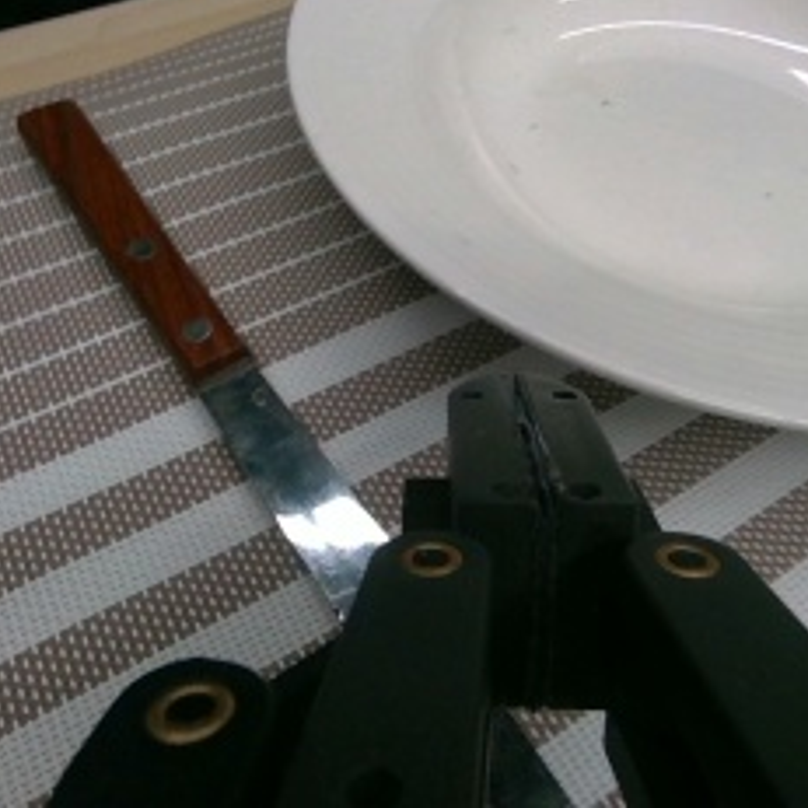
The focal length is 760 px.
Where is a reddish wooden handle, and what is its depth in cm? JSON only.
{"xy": [61, 134], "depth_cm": 18.7}
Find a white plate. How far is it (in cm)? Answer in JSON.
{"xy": [795, 187], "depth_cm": 19.0}
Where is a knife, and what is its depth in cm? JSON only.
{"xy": [334, 533], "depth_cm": 13.8}
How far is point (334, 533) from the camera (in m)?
0.14
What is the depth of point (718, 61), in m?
0.22
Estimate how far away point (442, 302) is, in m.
0.17
